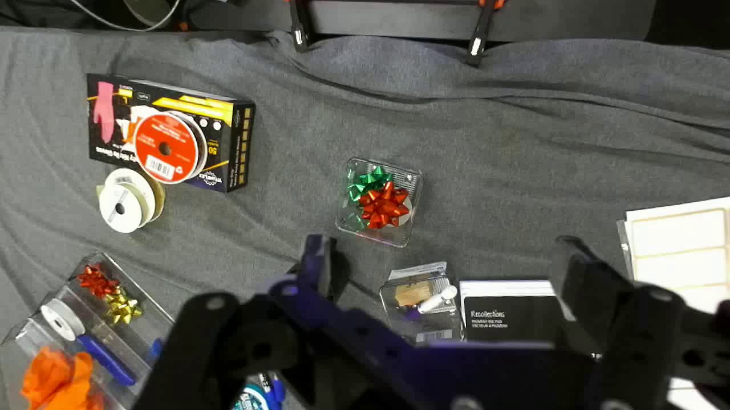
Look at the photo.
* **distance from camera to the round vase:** Not in the image.
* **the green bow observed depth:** 59.6 cm.
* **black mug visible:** No.
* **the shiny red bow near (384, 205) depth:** 56.3 cm.
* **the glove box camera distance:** 62.2 cm.
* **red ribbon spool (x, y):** (166, 146)
